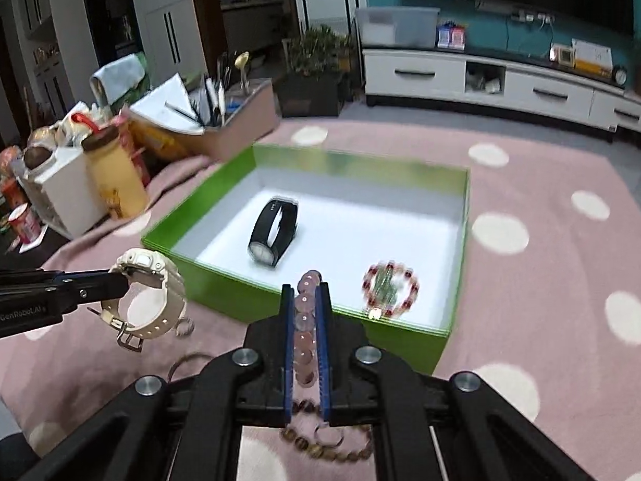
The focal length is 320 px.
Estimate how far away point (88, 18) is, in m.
2.594
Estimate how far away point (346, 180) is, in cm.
38.3
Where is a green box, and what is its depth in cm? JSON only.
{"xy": [246, 300], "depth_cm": 24.4}
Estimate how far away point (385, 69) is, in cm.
170.4
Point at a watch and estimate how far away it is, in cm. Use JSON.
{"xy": [266, 252], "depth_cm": 31.9}
